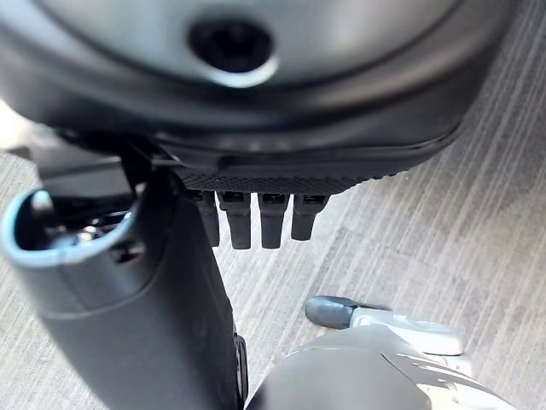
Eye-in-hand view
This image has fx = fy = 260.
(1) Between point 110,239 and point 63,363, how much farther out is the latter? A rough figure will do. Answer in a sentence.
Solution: My estimate is 64 cm.
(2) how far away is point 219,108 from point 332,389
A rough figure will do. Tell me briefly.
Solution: Somewhere around 16 cm.
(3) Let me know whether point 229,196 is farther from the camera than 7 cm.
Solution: Yes.
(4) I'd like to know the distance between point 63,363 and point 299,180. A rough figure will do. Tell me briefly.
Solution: Somewhere around 93 cm.
